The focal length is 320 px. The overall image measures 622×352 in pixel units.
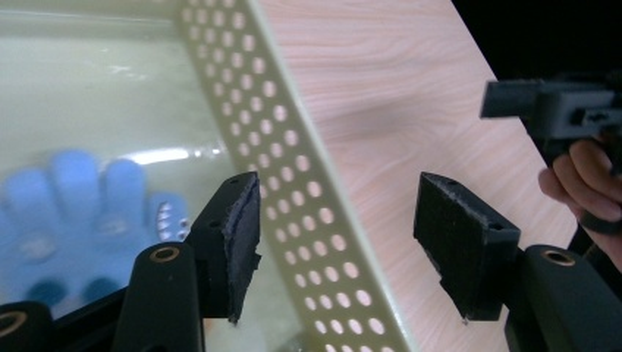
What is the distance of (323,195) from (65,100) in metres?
0.157

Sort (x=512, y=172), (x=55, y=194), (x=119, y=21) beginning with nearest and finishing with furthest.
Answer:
1. (x=55, y=194)
2. (x=119, y=21)
3. (x=512, y=172)

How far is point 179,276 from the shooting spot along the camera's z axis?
60 mm

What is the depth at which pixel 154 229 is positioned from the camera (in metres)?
0.166

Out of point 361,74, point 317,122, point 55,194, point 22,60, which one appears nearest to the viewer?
point 55,194

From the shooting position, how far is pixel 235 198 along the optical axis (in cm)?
8.3

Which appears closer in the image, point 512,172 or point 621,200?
point 621,200

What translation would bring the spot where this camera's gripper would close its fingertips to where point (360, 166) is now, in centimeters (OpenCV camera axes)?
(3.5, -1.6, 17.9)

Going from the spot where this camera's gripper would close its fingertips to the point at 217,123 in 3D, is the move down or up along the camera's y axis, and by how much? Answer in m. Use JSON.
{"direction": "up", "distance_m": 0.044}

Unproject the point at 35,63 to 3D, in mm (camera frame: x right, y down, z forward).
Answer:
(-155, -64, 178)

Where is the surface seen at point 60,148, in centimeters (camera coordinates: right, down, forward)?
(-13.6, -1.5, 17.1)

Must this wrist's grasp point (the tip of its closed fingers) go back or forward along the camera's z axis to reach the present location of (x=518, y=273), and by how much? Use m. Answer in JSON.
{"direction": "back", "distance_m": 0.045}

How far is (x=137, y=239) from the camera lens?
159mm

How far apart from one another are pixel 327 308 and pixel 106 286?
113 millimetres

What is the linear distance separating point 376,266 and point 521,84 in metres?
0.152

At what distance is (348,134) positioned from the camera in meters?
0.300

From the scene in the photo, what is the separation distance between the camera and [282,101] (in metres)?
0.170

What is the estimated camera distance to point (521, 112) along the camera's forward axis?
0.208 m

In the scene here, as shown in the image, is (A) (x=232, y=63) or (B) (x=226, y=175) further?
(B) (x=226, y=175)

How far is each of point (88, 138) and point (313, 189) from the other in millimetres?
132

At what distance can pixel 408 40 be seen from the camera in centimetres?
42.7

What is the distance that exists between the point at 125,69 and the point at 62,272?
0.129 metres

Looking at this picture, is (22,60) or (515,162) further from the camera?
(515,162)

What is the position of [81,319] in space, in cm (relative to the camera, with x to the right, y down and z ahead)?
(-4.3, 2.6, 5.8)

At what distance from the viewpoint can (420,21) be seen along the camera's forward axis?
18.36 inches

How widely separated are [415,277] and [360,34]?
0.891 feet

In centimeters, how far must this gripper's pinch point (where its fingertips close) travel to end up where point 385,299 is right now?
6.8
